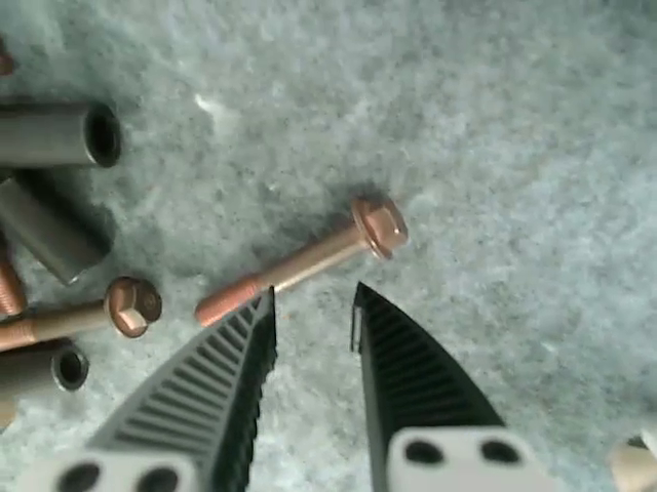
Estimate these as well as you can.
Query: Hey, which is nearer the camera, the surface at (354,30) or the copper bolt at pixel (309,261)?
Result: surface at (354,30)
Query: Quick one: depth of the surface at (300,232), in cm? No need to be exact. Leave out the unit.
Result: 15
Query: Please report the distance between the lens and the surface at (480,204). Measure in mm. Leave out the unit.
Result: 141
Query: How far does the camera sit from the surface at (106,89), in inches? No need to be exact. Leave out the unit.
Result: 6
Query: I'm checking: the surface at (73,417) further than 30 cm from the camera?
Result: No
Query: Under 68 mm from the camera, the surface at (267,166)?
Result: No
